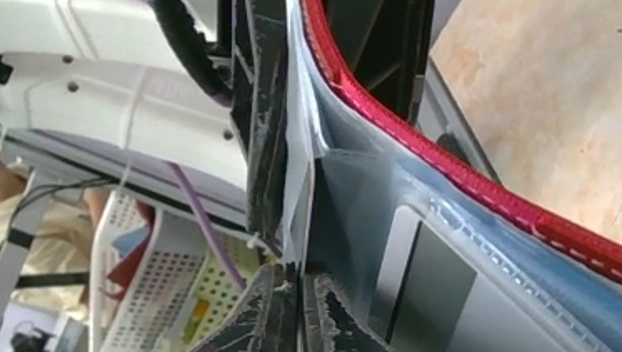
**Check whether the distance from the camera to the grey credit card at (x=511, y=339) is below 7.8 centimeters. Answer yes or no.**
No

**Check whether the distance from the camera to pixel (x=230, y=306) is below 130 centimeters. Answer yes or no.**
Yes

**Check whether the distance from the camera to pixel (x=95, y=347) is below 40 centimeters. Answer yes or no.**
No

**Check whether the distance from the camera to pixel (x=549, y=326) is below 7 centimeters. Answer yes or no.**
No

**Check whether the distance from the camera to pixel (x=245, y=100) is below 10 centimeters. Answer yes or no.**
No

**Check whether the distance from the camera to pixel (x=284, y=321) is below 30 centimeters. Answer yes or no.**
Yes

